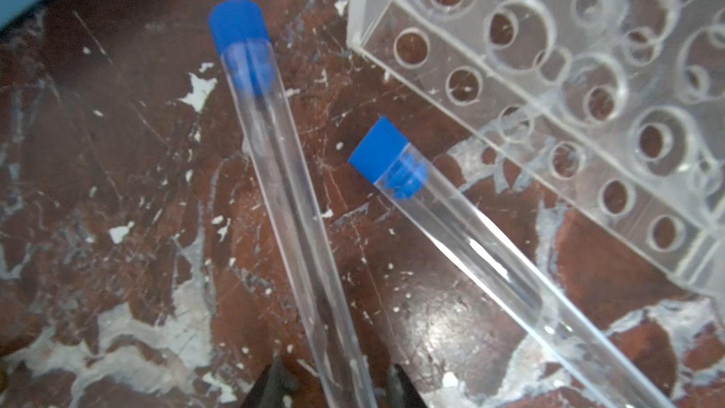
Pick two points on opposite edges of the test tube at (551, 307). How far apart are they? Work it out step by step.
Physical size ≈ 1.6 cm
Edge pixels: (528, 332), (564, 295)
Size in the image = √((564 - 528)² + (332 - 295)²) = 52 px
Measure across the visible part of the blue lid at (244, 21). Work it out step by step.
Physical size ≈ 1.6 cm
Edge pixels: (211, 31), (263, 16)
Size in the image = √((263 - 211)² + (31 - 16)²) = 54 px
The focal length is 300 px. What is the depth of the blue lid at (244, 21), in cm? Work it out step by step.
Depth = focal length × physical size / size in the image = 300 × 1.6 / 54 = 8.9 cm
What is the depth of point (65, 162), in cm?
9.5
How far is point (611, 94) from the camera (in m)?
0.092
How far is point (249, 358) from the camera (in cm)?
9.8
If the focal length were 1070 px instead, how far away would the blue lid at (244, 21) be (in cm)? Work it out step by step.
Depth = focal length × physical size / size in the image = 1070 × 1.6 / 54 = 31.7 cm
